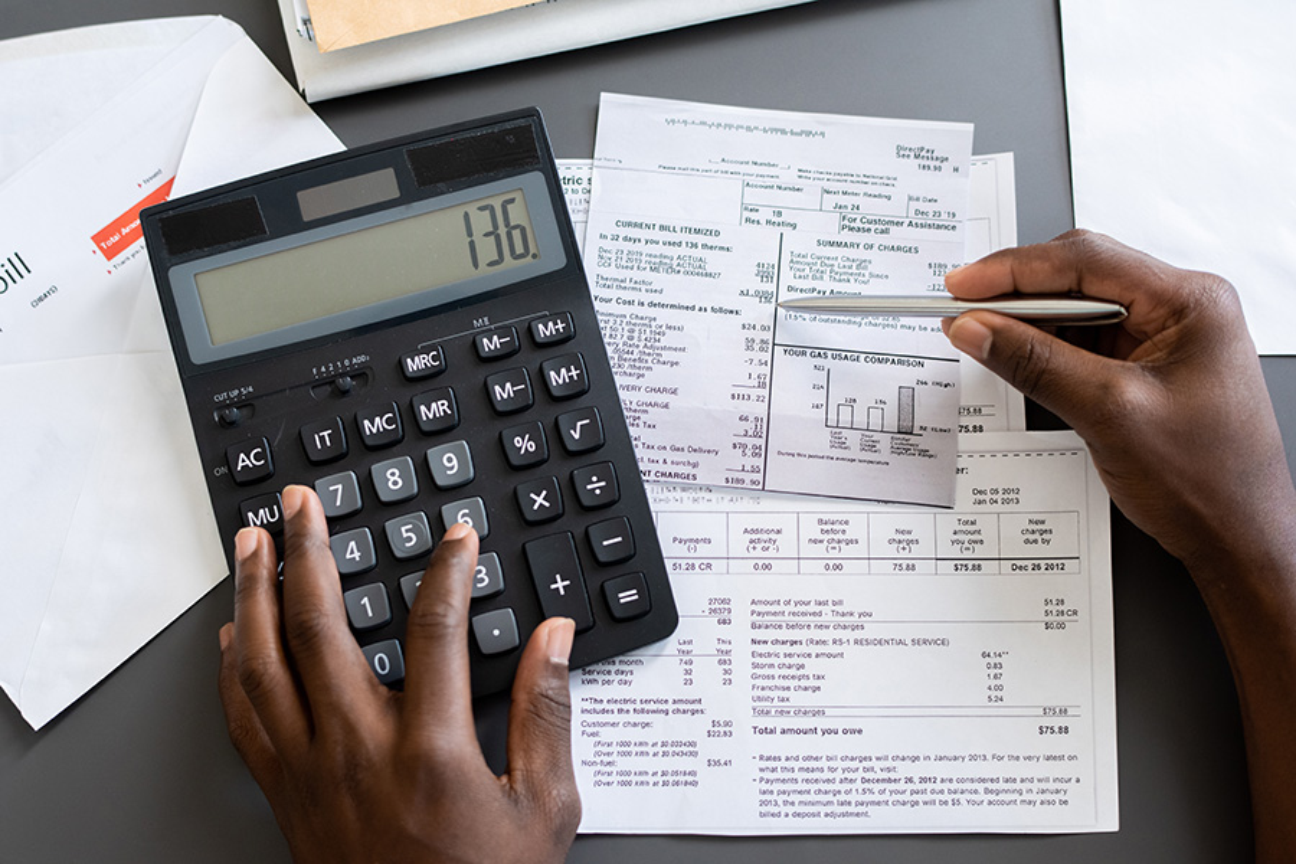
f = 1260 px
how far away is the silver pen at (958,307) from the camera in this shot 494mm
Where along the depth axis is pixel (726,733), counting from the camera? 502mm
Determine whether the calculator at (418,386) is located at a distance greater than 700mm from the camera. no
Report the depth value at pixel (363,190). 486mm
